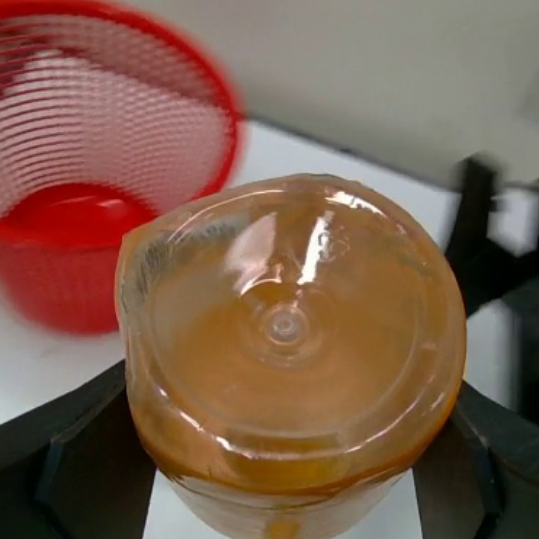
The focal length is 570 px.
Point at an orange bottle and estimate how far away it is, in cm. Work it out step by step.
Location: (292, 315)
Edges: (129, 402), (463, 318)
Size in pixels = sqrt((463 - 129)^2 + (402 - 318)^2) = 344 px
Physical size ≈ 6.2 cm
Distance = focal length * physical size / size in pixels = 570 * 6.2 / 344 = 10.3 cm
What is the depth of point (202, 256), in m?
0.108
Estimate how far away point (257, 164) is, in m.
0.731
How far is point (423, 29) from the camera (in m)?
0.664
